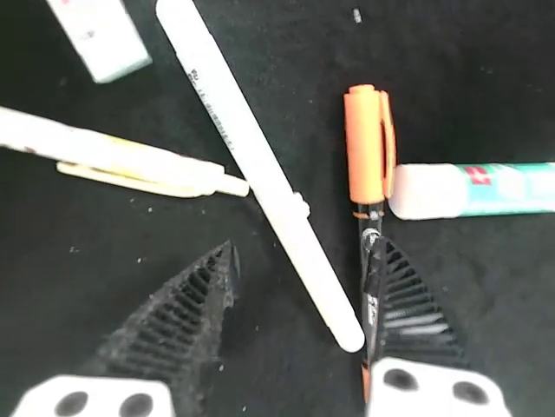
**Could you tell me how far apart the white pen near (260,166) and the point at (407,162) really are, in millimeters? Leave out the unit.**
64

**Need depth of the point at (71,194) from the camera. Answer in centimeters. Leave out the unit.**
12.9

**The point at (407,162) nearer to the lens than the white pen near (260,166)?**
No.

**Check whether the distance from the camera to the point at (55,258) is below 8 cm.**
No.

